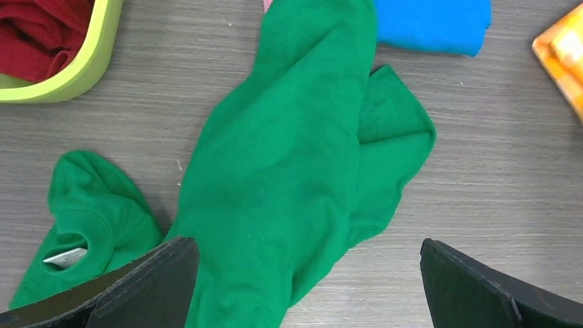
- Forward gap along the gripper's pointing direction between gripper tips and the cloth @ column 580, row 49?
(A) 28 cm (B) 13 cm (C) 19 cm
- A
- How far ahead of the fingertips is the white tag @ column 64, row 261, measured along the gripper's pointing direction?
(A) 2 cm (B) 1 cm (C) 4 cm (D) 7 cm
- D
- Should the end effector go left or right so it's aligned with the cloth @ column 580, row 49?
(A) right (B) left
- A
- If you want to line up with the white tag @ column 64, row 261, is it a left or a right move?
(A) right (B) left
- B
